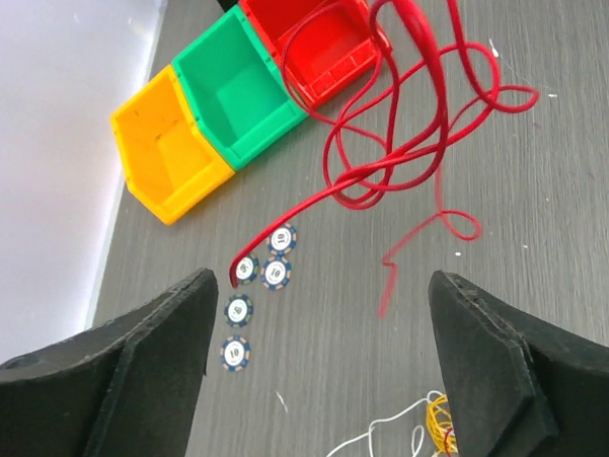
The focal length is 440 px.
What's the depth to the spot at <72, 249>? 66.7 cm
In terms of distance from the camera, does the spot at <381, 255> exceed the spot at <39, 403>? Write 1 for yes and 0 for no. 1
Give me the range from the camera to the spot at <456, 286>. 12.5 cm
